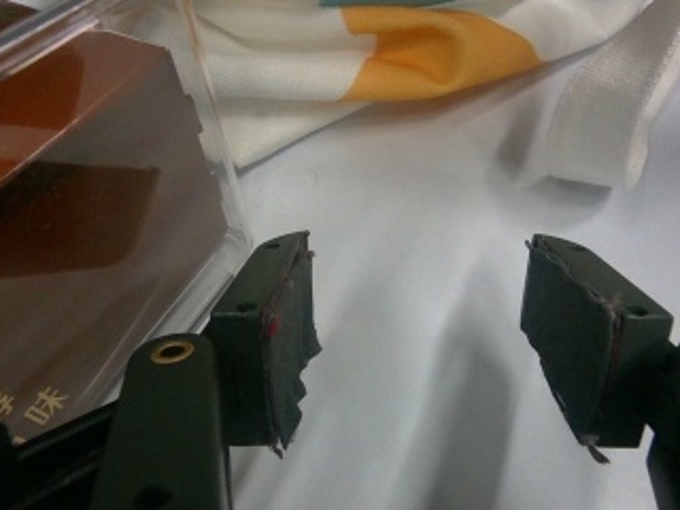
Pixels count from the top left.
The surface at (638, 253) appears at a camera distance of 13.4cm.
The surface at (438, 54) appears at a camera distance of 14.2cm.
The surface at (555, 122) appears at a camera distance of 12.5cm.
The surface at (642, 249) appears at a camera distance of 13.5cm.
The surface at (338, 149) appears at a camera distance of 15.8cm.
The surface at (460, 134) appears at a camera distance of 16.2cm.
